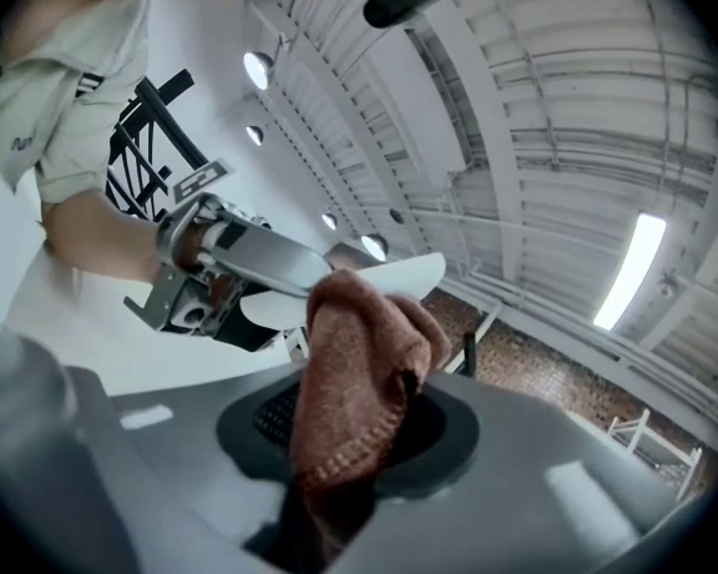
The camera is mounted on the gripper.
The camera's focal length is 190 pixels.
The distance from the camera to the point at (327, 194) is 562 centimetres.
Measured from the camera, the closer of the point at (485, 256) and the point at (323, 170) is the point at (485, 256).
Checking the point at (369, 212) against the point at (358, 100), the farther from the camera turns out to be the point at (369, 212).
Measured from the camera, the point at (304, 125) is 328 centimetres away.
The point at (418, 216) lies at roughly 315 centimetres from the camera.
